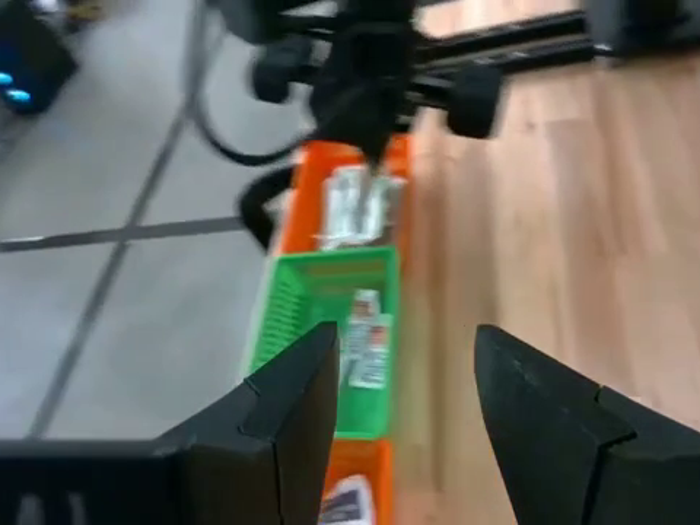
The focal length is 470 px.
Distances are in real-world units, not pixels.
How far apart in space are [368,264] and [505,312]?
0.119m

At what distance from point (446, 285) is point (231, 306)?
129.4cm

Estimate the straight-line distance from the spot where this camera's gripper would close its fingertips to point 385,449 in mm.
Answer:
210

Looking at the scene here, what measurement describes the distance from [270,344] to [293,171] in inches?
7.65

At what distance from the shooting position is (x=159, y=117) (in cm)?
245.9

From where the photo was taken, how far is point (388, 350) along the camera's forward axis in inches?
13.18

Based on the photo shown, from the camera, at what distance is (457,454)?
1.091ft

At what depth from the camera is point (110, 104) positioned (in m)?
2.711

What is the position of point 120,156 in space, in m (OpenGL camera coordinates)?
(-1.126, 0.519, -2.375)

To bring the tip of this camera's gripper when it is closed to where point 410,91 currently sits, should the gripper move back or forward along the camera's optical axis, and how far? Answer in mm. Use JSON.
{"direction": "forward", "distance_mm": 222}

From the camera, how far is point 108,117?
263.1 centimetres

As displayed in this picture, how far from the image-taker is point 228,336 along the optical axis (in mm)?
1538

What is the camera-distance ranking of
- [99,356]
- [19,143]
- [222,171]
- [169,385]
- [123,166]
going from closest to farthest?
[169,385] < [99,356] < [222,171] < [123,166] < [19,143]

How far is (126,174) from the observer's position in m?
2.265

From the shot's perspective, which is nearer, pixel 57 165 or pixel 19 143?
pixel 57 165

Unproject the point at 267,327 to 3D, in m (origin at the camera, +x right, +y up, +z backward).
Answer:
(-0.066, -0.053, -0.387)

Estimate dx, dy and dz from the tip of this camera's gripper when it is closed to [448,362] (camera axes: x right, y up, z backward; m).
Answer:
(0.063, -0.060, -0.263)

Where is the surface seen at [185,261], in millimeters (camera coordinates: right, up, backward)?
(-611, 2, -1796)

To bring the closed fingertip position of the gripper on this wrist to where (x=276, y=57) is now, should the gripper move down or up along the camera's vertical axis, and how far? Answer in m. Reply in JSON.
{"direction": "up", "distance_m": 0.163}

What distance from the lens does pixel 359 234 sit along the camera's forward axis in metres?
0.426

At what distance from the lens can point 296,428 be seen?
6.2 cm

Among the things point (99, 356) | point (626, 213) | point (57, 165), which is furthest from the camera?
point (57, 165)

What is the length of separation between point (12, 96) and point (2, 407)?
199.8 centimetres

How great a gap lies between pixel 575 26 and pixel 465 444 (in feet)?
1.549

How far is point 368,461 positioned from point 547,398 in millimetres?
277

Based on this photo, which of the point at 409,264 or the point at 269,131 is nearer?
the point at 409,264

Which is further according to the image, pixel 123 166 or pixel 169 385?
pixel 123 166
